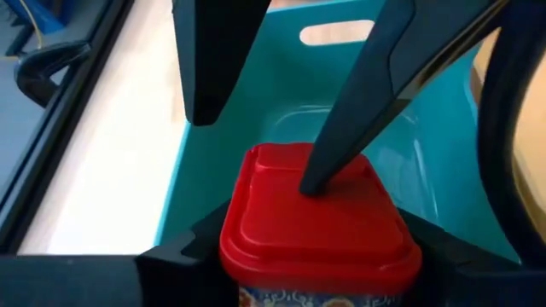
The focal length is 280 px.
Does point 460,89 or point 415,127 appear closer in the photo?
point 460,89

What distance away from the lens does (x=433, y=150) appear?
17.4 centimetres

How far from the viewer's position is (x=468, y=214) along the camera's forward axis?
0.138m

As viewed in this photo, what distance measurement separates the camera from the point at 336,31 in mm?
268

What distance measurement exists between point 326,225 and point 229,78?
5.8 centimetres

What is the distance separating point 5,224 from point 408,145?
0.314 m

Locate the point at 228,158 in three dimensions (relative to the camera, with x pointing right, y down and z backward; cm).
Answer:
(-3.0, 0.1, -17.5)

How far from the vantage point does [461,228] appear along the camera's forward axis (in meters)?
0.144

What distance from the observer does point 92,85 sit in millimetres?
302

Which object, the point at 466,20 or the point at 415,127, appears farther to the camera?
the point at 415,127

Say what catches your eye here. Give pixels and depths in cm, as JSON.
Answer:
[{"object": "red square-lidded tub", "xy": [318, 224], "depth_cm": 6.5}]

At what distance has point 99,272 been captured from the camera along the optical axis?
0.112 ft

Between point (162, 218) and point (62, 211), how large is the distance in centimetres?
17.7

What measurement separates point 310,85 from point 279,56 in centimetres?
3.5

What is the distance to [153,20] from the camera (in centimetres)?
34.7

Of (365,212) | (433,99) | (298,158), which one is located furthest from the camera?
(433,99)

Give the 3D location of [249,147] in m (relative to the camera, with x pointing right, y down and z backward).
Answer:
(-0.019, -0.006, -0.203)

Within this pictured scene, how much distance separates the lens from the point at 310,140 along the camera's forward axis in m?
0.212
